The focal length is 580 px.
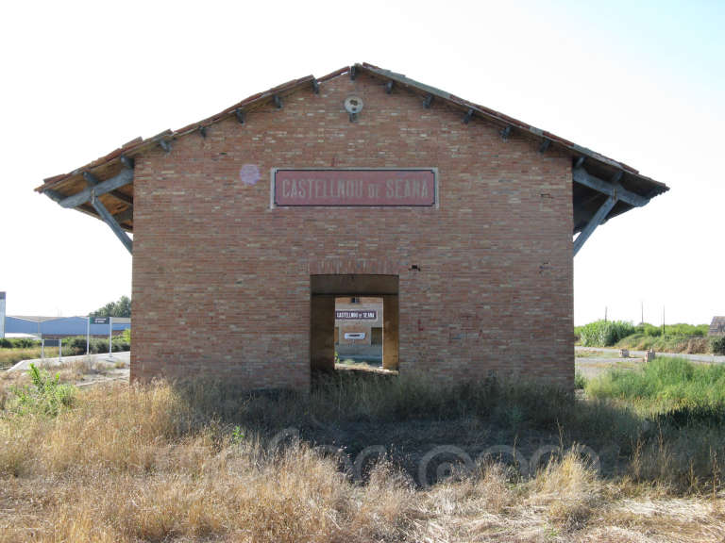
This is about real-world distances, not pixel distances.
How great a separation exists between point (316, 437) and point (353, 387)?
3.27m

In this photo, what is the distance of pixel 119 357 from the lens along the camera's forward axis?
108 feet

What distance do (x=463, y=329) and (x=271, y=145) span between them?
5.40m

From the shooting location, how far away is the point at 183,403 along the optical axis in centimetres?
933

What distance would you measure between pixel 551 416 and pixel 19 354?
34635 millimetres

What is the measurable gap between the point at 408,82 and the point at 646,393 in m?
8.69

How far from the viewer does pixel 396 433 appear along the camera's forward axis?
27.6ft

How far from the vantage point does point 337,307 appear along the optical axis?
3422cm

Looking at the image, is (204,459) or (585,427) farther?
(585,427)

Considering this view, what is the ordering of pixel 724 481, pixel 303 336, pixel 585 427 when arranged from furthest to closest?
pixel 303 336, pixel 585 427, pixel 724 481

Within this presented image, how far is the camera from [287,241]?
11.6m

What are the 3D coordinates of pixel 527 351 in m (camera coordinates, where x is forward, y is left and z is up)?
(11.43, -3.27, -1.58)

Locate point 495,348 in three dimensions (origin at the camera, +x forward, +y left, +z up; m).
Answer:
(11.44, -2.64, -1.53)

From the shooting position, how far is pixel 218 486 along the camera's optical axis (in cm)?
569

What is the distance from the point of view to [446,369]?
11.4 meters

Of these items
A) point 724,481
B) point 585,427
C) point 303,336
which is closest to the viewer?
point 724,481

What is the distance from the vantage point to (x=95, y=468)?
253 inches

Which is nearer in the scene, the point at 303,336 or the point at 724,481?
the point at 724,481

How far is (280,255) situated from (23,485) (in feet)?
20.7

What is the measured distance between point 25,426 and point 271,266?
5.10 metres

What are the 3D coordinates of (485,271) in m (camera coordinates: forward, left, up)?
(11.55, -2.47, 0.01)

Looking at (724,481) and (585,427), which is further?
(585,427)

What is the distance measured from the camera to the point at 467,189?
1172 cm
